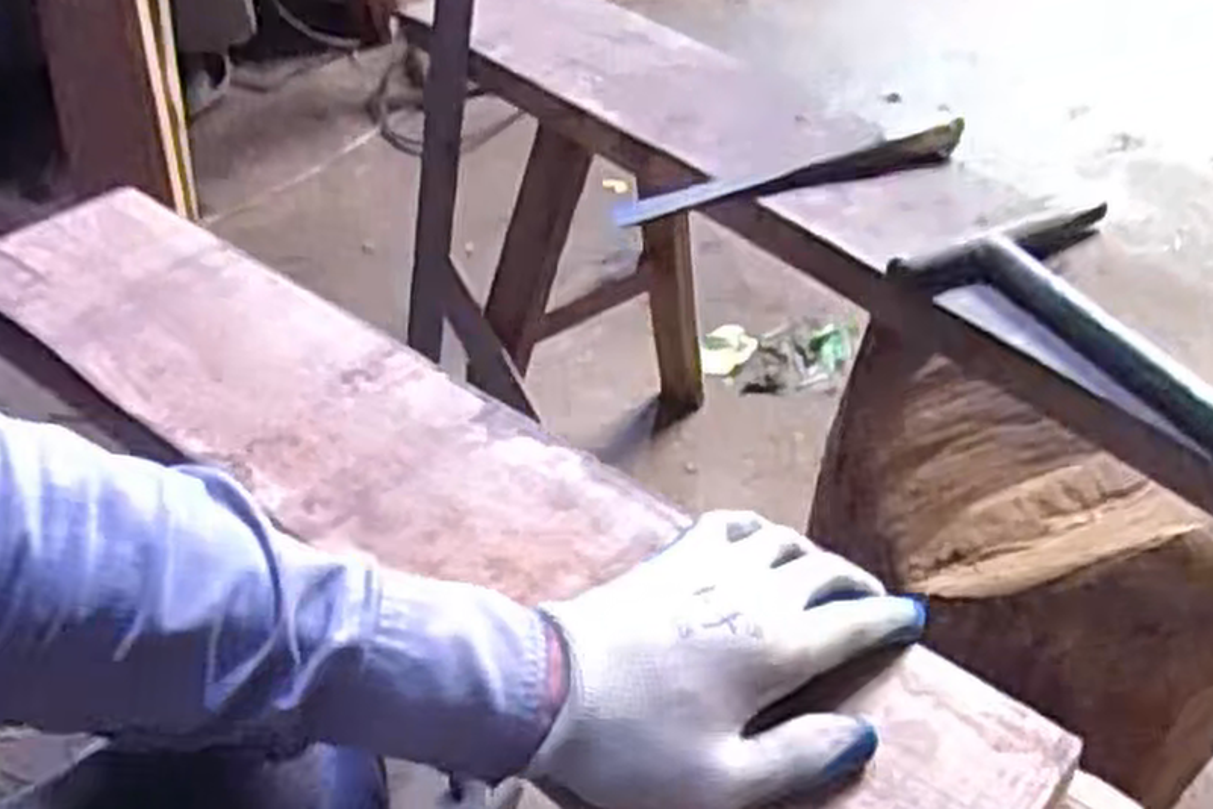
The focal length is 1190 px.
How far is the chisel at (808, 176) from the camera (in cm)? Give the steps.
Edges: (616, 225), (961, 137)
Real size ≈ 24.0 cm
Size in the image = √((961 − 616)² + (225 − 137)²) = 356 px
Depth = focal length × real size ÷ size in the image = 1190 × 24.0 ÷ 356 = 80.2 cm
